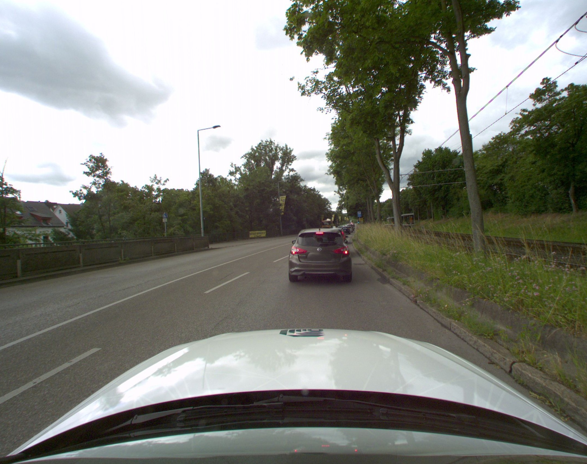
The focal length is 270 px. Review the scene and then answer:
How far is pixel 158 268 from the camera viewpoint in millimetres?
10848

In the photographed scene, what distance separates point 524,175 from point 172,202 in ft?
120

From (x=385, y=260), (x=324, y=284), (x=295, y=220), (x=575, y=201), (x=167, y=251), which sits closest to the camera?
(x=324, y=284)

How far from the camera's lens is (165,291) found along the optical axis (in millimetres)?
6728

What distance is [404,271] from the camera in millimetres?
7228

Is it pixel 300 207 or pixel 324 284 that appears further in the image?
pixel 300 207

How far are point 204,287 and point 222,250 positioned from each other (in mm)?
13025

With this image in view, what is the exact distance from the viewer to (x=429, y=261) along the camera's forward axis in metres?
5.90

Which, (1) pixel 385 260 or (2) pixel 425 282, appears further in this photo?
(1) pixel 385 260

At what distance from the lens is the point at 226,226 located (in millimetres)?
42062

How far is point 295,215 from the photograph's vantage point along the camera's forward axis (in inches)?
2443

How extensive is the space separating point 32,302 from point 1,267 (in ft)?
11.7

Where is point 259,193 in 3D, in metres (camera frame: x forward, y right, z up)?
(46.88, -5.94, 6.79)

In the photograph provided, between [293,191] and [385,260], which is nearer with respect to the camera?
[385,260]

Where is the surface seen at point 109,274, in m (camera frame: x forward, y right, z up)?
(9.61, -6.56, -1.50)

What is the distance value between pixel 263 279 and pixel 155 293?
2.89 m

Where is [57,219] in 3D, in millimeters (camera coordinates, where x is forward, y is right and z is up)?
(49145, -42942, 2290)

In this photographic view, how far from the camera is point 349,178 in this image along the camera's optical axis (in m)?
27.0

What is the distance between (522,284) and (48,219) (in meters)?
62.6

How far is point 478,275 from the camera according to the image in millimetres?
4227

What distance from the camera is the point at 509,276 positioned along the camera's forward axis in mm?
3720

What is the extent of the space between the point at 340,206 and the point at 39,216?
6035 centimetres

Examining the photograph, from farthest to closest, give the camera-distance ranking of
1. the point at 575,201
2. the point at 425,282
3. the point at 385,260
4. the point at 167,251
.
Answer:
the point at 575,201 > the point at 167,251 > the point at 385,260 > the point at 425,282
